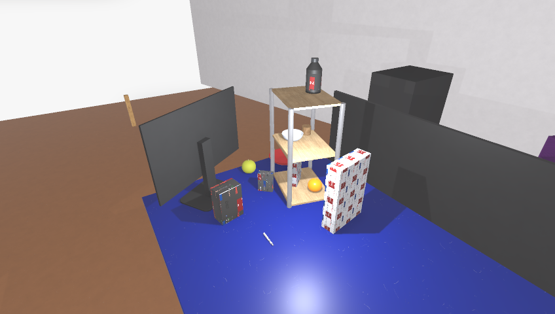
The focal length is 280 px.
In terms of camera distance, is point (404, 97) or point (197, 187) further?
point (404, 97)

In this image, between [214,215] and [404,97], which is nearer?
[214,215]

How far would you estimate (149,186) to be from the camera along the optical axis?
8.819 ft

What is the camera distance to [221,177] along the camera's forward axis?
1430mm

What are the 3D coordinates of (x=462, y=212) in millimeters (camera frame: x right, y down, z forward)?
(800, 239, 1223)

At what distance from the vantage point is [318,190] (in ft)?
4.19

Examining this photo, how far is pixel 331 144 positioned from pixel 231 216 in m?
0.94

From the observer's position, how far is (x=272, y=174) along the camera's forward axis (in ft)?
4.20

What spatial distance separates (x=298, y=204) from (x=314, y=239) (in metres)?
0.21

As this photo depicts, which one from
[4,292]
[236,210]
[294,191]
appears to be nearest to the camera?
[236,210]

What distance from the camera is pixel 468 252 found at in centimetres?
99.9

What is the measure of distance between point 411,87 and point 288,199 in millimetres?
1466

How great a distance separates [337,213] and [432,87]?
1.69m

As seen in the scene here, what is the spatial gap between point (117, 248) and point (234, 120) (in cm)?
140.4

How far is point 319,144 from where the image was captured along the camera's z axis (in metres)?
1.25

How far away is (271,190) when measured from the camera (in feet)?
4.31

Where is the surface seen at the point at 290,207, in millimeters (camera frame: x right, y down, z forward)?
(58, 219, 1218)

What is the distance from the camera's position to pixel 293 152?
117.9 centimetres

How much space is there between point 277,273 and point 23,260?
2.02 meters

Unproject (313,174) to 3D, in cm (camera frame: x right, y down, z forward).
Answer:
(18.5, 8.8, 143.6)

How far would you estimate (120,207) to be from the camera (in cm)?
240.9

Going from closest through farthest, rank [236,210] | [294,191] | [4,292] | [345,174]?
[345,174]
[236,210]
[294,191]
[4,292]

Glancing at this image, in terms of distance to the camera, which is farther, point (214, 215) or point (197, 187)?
point (197, 187)
